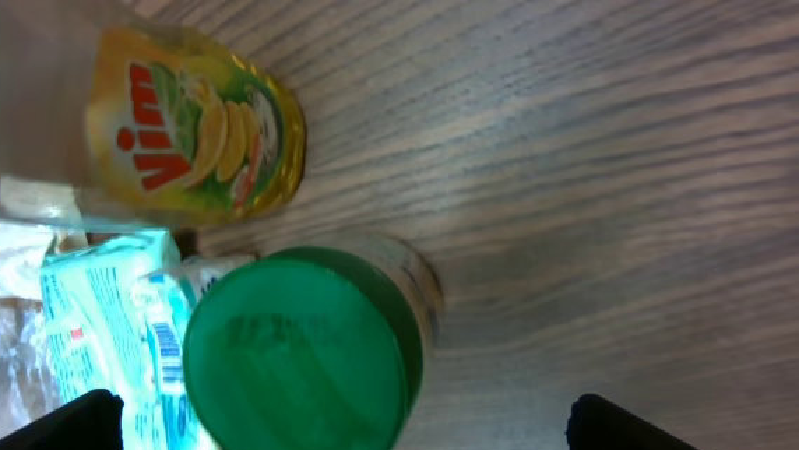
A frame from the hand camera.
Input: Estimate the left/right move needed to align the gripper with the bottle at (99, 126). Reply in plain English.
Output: The off-center distance of the bottle at (99, 126) from the gripper centerline is 0.056 m to the left.
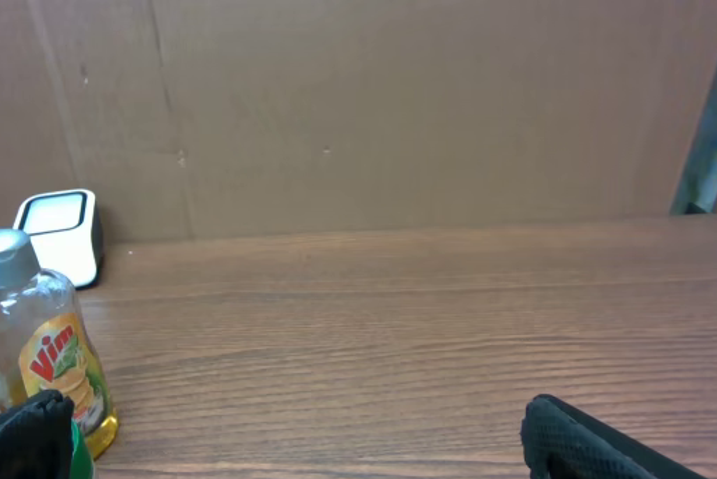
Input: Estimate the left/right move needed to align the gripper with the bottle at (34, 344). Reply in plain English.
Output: The off-center distance of the bottle at (34, 344) from the gripper centerline is 0.160 m to the left.
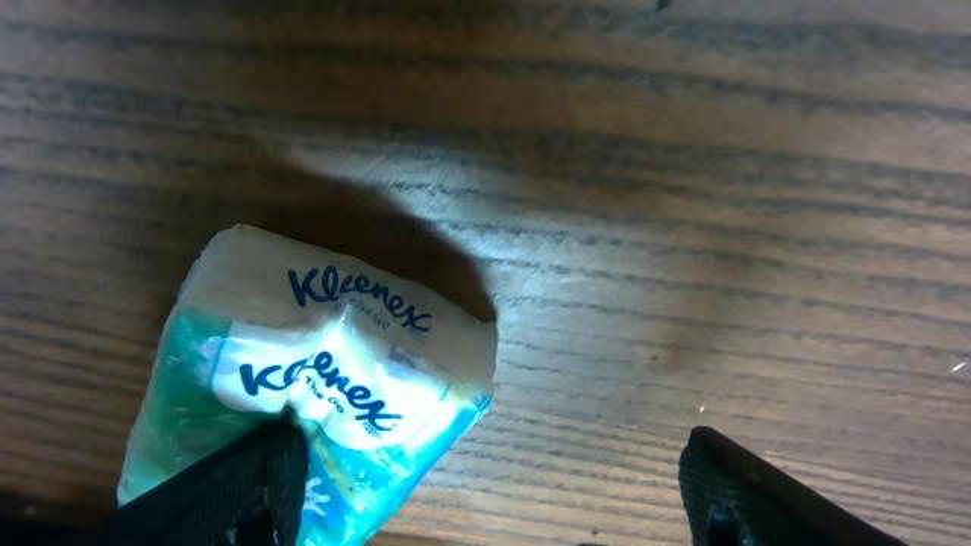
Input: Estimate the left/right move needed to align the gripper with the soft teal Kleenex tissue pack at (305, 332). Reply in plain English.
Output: The off-center distance of the soft teal Kleenex tissue pack at (305, 332) from the gripper centerline is 0.027 m to the left.
